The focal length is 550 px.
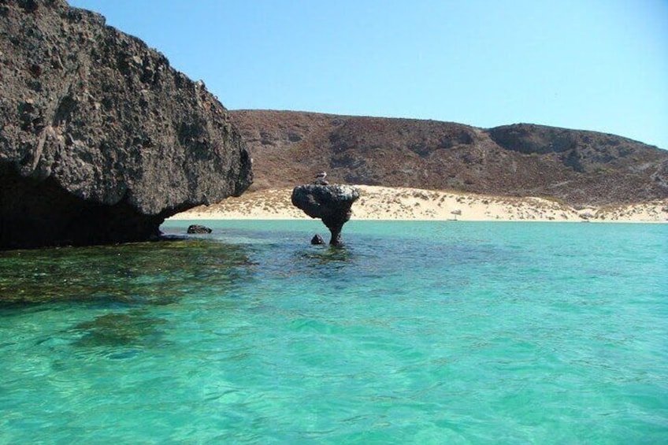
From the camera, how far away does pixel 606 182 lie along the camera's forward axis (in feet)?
228

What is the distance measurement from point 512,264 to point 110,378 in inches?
507

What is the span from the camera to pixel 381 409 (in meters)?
4.76

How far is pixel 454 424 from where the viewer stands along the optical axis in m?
4.52

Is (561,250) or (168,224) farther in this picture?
(168,224)

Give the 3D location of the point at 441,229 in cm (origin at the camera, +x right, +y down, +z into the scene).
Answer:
(686, 45, 3497)

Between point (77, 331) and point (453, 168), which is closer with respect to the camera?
point (77, 331)

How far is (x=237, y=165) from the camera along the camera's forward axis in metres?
22.9

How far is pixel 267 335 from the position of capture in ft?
23.2

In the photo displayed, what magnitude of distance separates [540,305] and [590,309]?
789 mm

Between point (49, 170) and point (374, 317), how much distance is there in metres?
9.79

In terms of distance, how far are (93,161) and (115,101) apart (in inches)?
82.9

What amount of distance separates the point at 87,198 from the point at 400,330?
11477 mm

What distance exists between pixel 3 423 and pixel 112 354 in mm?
1797

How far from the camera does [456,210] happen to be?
2092 inches

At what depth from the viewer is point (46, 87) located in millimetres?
12562

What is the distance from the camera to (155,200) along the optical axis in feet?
59.2

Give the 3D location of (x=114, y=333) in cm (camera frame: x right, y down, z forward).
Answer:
(-280, 142, 700)

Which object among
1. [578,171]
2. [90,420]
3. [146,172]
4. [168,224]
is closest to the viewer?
[90,420]

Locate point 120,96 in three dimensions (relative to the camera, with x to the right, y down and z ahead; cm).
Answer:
(-642, -380, 1652)

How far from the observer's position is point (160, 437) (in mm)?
4168

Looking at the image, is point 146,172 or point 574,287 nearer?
point 574,287

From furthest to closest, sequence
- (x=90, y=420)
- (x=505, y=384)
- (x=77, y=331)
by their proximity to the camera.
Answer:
(x=77, y=331), (x=505, y=384), (x=90, y=420)
